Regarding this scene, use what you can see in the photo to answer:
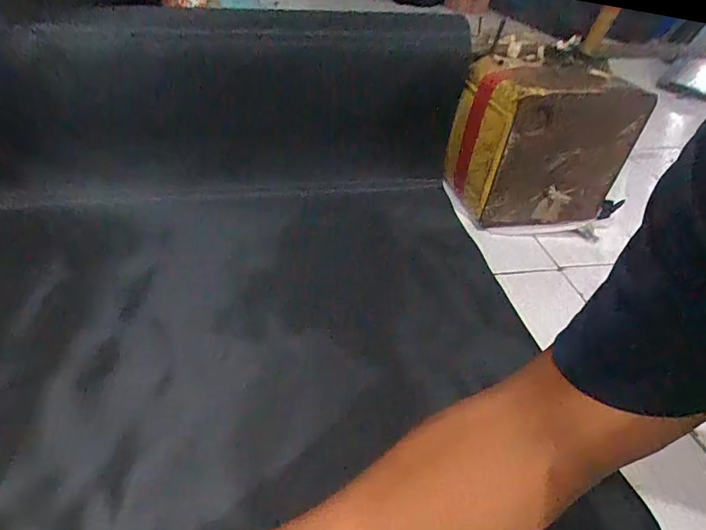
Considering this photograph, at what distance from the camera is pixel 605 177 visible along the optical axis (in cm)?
77.3

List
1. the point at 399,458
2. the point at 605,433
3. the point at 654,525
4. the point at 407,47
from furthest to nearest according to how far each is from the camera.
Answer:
the point at 407,47, the point at 654,525, the point at 399,458, the point at 605,433

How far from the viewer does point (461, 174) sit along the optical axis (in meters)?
0.81

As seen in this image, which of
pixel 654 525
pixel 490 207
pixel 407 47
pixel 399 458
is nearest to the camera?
pixel 399 458

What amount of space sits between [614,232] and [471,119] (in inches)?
12.69

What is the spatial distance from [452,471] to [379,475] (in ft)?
0.16

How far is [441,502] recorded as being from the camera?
290 millimetres

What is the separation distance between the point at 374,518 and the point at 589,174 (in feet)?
2.24

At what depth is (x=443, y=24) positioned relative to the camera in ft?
2.32

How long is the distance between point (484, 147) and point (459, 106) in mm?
83

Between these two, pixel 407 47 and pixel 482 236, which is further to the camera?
pixel 482 236

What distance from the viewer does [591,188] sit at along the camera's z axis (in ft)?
2.55

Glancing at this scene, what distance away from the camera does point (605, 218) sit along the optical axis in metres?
0.82

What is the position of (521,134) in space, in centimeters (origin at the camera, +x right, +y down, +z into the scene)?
(25.4, -19.5, 67.8)

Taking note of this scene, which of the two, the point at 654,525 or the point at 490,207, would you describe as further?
the point at 490,207

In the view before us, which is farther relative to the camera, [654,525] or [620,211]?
[620,211]

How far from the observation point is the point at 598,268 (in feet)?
2.39

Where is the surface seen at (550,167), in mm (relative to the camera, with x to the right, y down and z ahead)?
(318, -157, 729)

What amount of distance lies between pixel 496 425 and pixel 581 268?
0.53m

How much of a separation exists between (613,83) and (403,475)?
675 mm

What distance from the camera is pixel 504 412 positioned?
0.964 ft

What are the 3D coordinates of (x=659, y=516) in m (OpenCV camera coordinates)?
(0.317, 0.260, 0.464)

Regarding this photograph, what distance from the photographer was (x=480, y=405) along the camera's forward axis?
307 mm
